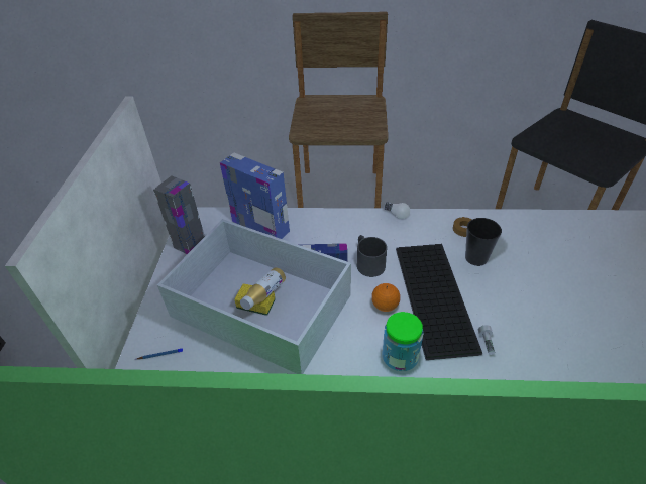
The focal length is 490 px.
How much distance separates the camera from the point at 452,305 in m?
1.201

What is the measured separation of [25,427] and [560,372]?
101.5 centimetres

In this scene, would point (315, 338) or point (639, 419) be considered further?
point (315, 338)

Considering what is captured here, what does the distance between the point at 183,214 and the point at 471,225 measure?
76.5cm

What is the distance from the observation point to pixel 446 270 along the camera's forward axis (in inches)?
50.50

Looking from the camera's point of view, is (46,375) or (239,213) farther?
(239,213)

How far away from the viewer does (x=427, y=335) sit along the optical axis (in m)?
1.139

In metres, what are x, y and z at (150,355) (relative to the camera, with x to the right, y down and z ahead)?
(-0.401, 0.265, 1.136)

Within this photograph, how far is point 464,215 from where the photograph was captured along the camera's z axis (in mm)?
1464

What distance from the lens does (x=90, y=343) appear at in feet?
3.588

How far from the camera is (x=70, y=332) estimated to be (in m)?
1.015

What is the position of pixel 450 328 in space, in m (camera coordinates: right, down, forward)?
(0.301, 0.204, 1.151)

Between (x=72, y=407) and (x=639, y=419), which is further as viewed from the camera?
(x=72, y=407)

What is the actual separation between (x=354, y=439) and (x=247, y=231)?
0.758 m

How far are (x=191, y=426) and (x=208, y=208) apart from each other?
1.000m

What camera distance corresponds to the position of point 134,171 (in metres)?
1.306

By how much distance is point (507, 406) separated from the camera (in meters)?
0.534
